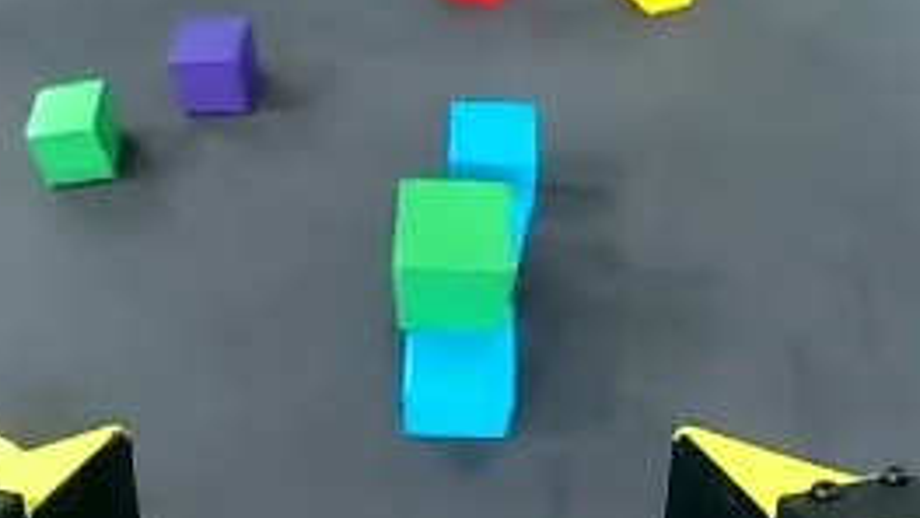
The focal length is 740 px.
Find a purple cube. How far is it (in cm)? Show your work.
Location: (215, 47)
Opposite edges: (213, 19), (213, 113)
Apparent size = 113 − 19 = 94 px
Physical size ≈ 4.0 cm
Distance = focal length × physical size / apparent size = 740 × 4.0 / 94 = 31.5 cm
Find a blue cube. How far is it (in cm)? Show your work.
Location: (456, 390)
Opposite edges: (404, 383), (512, 383)
Apparent size = 512 − 404 = 108 px
Physical size ≈ 2.9 cm
Distance = focal length × physical size / apparent size = 740 × 2.9 / 108 = 19.9 cm
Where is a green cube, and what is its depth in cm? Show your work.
Location: (456, 222)
Opposite edges: (454, 180), (454, 327)
Apparent size = 327 − 180 = 147 px
Physical size ≈ 3.9 cm
Distance = focal length × physical size / apparent size = 740 × 3.9 / 147 = 19.6 cm
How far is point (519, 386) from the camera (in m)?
0.222
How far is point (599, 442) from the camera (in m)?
0.208
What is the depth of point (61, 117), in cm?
26.4
